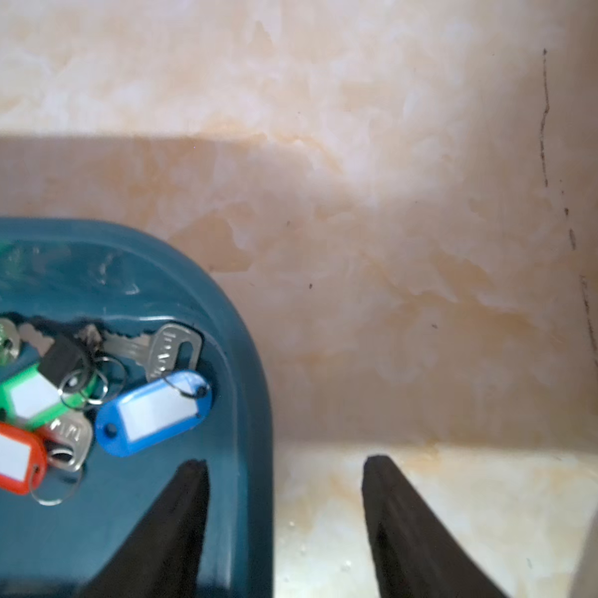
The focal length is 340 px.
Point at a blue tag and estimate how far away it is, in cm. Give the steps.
Location: (161, 409)
Edges: (96, 438), (211, 388)
Size in the image = √((211 − 96)² + (438 − 388)²) = 125 px
Real size ≈ 5.0 cm
Distance = focal length × real size / size in the image = 340 × 5.0 / 125 = 13.6 cm
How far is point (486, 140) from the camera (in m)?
0.155
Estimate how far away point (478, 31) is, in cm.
16.3
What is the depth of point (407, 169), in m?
0.154
